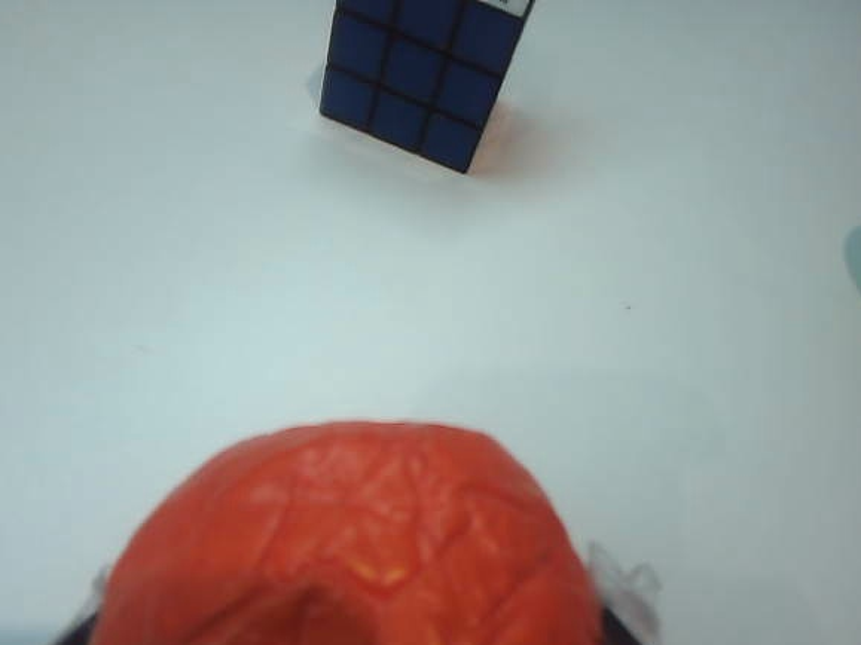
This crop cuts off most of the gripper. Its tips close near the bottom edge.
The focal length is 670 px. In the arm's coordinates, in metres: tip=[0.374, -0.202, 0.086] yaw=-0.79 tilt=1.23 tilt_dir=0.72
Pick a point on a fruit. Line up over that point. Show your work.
Fruit: at (347, 520)
Going straight down, the gripper lands at: (351, 628)
Offset right in the image ≈ -0.004 m
Offset up in the image ≈ 0.005 m
Image right, in the arm's axes = (cos(yaw), sin(yaw)) = (cos(-0.79), sin(-0.79)) = (0.704, -0.710)
Image up, in the arm's axes = (-sin(yaw), cos(yaw)) = (0.710, 0.704)
Move = offset right × image right + offset up × image up = -0.004 × (0.704, -0.710) + 0.005 × (0.710, 0.704) = (0.001, 0.006) m
Goal = tip + move = (0.374, -0.202) + (0.001, 0.006) = (0.375, -0.196) m
Length of the move = √(0.001² + 0.006²) = 0.006 m
Lined up to begin with (within 0.02 m)? 0.006 < 0.02, so yes
